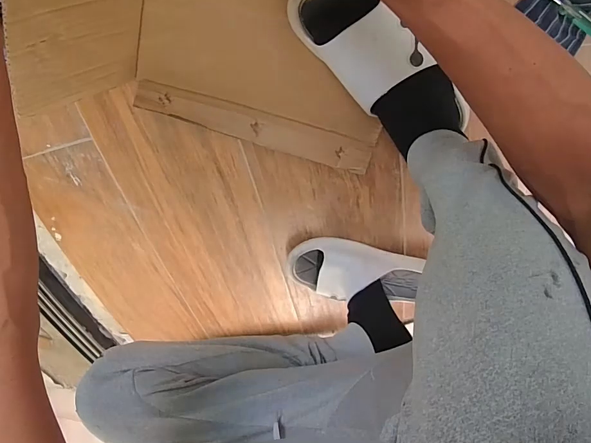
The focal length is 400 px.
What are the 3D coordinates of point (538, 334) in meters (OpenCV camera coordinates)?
(0.097, 0.046, 0.130)

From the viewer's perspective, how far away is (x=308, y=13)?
0.355 metres

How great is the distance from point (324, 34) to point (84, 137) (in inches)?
14.07

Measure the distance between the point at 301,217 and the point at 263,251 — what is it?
9.5 cm

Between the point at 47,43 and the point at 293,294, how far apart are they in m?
0.562

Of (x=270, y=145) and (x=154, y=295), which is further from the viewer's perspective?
(x=154, y=295)

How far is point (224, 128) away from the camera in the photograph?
0.463 meters

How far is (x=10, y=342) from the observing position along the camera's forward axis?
0.499 feet

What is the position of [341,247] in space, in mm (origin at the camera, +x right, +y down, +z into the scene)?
(68, 38, 577)

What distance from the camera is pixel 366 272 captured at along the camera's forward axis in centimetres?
57.8

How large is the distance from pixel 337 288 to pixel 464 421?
50.4cm

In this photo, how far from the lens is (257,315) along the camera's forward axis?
0.757m

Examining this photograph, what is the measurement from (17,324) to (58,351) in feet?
4.499

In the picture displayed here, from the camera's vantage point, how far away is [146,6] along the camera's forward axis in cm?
36.3

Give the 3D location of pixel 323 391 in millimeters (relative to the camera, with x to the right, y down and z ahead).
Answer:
(35, 179, 392)

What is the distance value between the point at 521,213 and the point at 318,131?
1.012ft

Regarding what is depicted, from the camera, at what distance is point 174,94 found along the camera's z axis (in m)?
0.442

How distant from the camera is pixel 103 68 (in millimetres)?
372

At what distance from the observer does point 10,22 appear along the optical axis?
0.246 m
